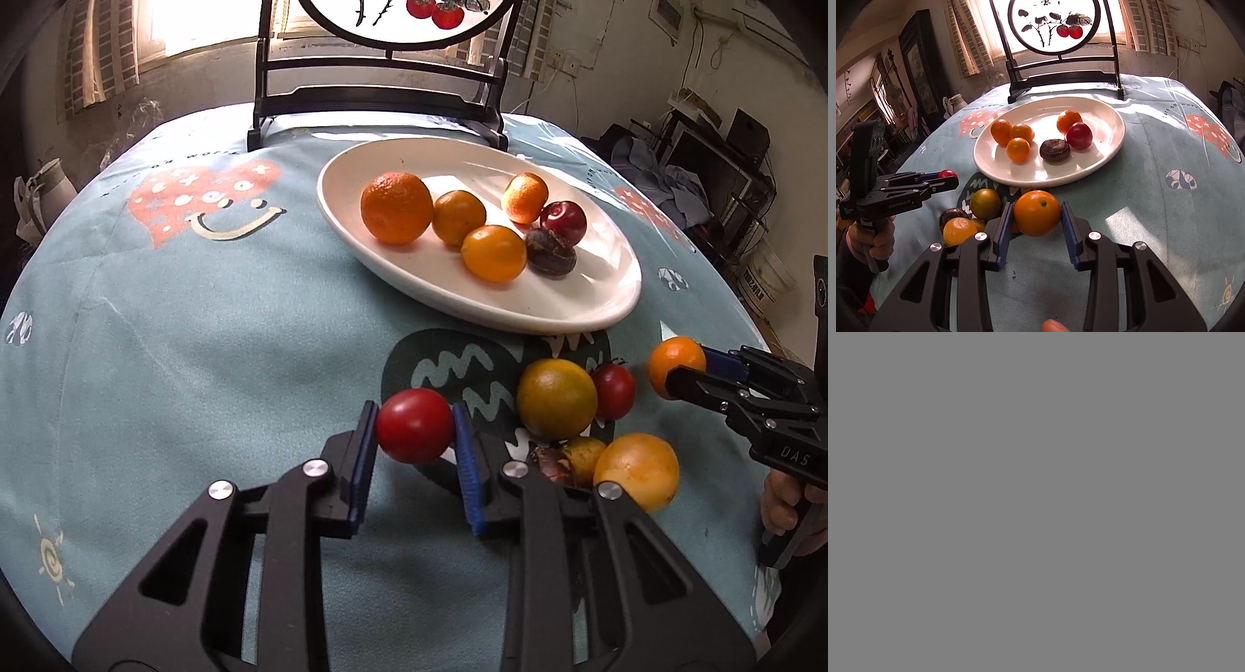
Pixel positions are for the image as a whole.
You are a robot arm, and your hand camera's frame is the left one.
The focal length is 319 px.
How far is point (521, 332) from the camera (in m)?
0.153
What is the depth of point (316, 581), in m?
0.046
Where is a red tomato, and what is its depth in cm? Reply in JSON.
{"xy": [414, 425], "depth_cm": 10.3}
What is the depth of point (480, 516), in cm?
6.6
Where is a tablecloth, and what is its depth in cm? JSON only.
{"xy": [206, 362], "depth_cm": 13.2}
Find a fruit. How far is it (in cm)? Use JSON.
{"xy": [675, 364], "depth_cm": 13.2}
